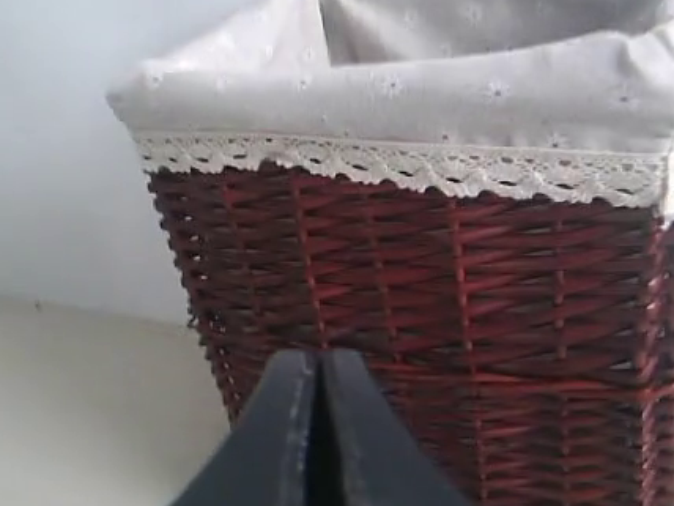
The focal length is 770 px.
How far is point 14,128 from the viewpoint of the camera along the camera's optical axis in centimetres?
79.8

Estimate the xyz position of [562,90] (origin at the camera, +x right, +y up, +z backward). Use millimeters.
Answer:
(90, 64, -308)

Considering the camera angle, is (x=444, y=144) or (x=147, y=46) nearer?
(x=444, y=144)

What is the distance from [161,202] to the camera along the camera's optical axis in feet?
1.552

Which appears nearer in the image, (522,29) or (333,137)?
(333,137)

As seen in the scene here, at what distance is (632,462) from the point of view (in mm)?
414

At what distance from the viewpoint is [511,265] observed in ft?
1.238

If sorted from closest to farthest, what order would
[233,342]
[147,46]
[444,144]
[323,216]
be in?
[444,144], [323,216], [233,342], [147,46]

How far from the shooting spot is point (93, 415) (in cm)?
77.6

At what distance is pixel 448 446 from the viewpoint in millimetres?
458

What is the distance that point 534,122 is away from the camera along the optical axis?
0.322m

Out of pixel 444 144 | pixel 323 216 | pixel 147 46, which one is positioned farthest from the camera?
pixel 147 46

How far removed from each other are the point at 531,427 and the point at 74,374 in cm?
56.8

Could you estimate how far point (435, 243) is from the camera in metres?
0.390

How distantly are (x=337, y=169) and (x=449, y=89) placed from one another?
0.080 meters

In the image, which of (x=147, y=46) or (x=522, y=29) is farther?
(x=147, y=46)

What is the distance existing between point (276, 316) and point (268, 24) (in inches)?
8.69

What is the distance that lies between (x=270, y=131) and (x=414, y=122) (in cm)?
8.5

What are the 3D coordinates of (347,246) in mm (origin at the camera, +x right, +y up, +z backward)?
(5, 3, -418)

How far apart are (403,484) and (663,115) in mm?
257

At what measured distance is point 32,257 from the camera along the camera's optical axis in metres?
0.909

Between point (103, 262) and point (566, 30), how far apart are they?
564 mm

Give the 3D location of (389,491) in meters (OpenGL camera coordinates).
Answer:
(0.005, -0.024, -0.081)
